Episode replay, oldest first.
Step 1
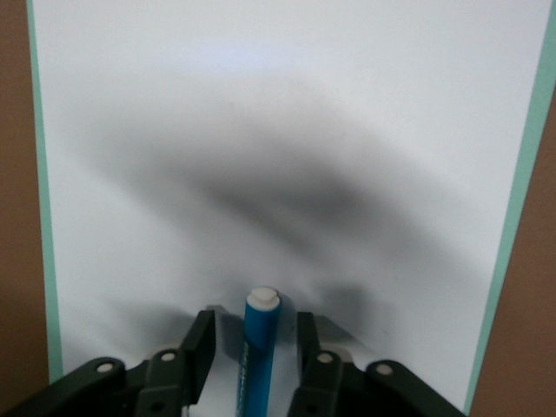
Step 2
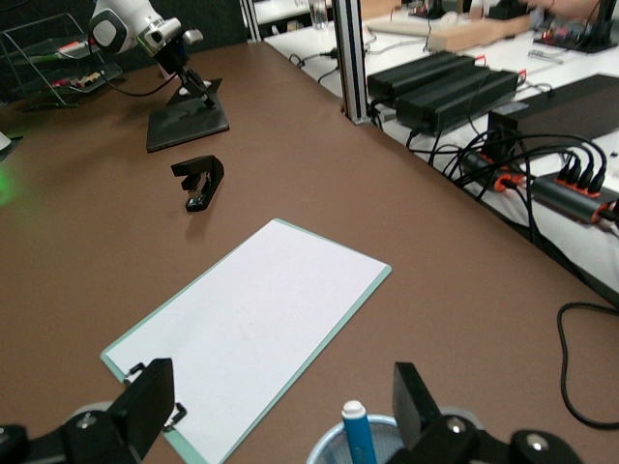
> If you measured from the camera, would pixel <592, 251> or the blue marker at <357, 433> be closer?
the blue marker at <357, 433>
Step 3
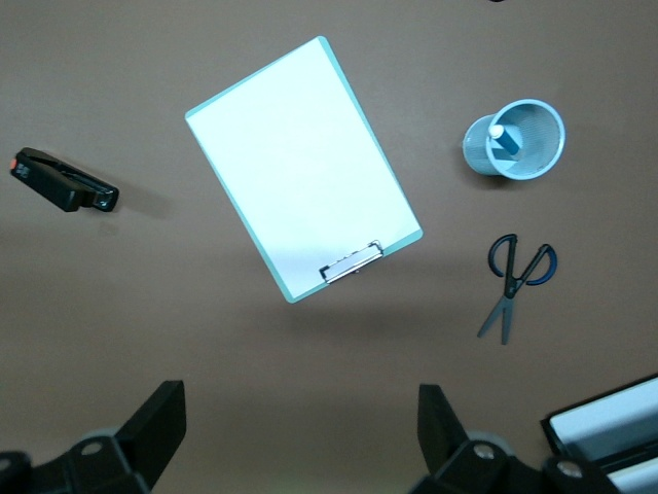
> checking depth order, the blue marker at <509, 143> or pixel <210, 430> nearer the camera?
the blue marker at <509, 143>
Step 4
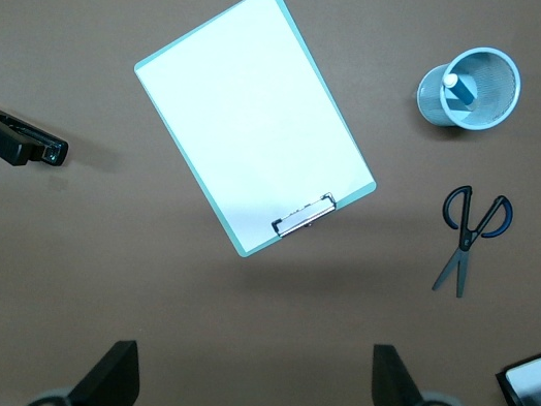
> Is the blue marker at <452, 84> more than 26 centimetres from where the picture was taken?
yep
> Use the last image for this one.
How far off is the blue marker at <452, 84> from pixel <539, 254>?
30.8 centimetres
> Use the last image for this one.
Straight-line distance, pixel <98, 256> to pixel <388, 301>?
43.8 centimetres
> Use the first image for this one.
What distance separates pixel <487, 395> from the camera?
16.8 centimetres
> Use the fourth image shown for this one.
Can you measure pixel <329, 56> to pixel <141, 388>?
57.7 centimetres
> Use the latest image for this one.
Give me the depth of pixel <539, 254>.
55.6 centimetres
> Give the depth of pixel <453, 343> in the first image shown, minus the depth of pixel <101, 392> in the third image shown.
-46.4 centimetres
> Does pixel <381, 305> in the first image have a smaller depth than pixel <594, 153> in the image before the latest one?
yep
